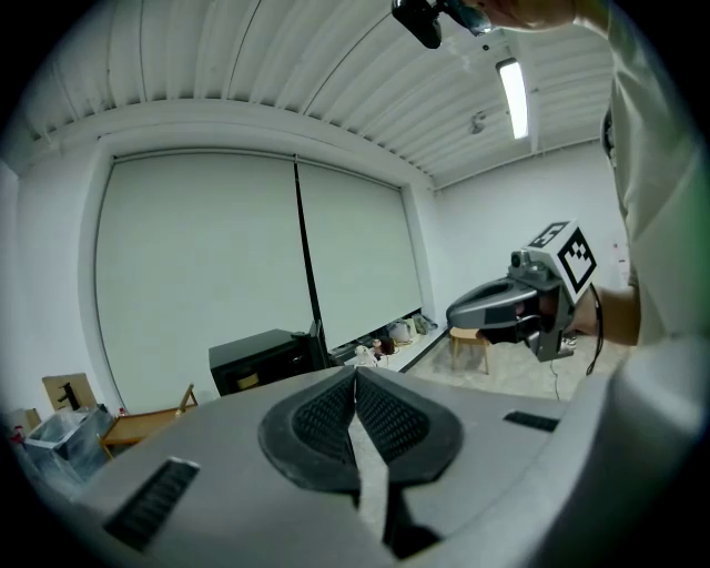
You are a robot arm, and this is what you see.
What is the distance between the camera and the spot at (429,213), in centimeters? Reply in plain English. -> Looks like 275 centimeters.
Work out how far the spot at (206,330) is from the camera's viewpoint. Report lengths in centimeters. Reply in plain English. -> Somewhere near 97 centimeters.
Which one's further back, the spot at (346,263) or the spot at (458,273)? Reply in plain English. -> The spot at (458,273) is further.
Give the depth of the spot at (503,351) relative to the camera. Report lengths in centimeters. Reply in plain English. -> It's about 176 centimeters away.
Now find how far the spot at (206,330) is from the spot at (346,263). Report lengths in centimeters. Reply in plain English. -> They're about 142 centimeters apart.
If I drew a straight line from the spot at (458,273) to the spot at (503,351), how long would it be, in centimeters? Reply in plain English. -> Just about 159 centimeters.
At what distance from the camera does the spot at (443,368) appear, in centimeters? Reply in plain English. -> Around 185 centimeters.
From this vantage point, how far off is the spot at (470,368), in centimeters? Reply in plain English. -> Depth: 166 centimeters.
